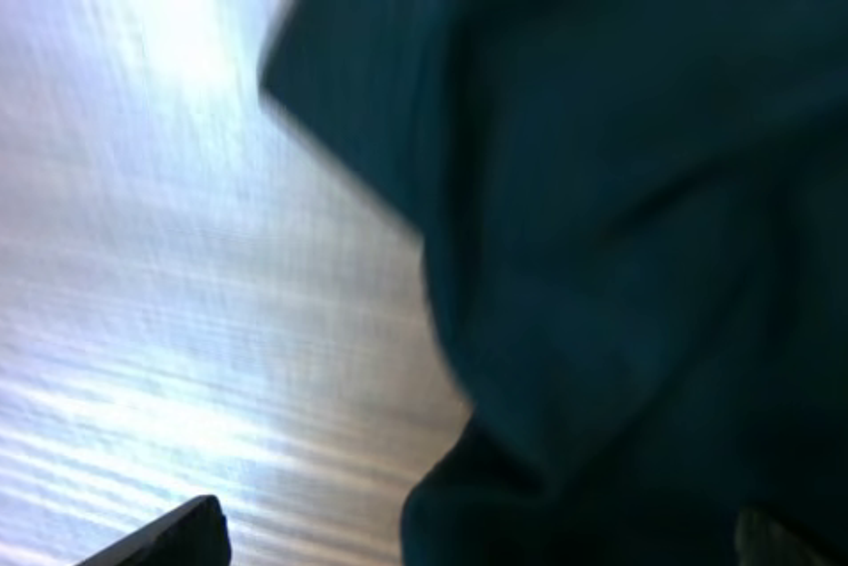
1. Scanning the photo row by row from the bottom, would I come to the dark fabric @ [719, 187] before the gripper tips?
no
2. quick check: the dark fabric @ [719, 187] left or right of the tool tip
right
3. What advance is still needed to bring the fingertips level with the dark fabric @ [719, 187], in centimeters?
approx. 9.6 cm
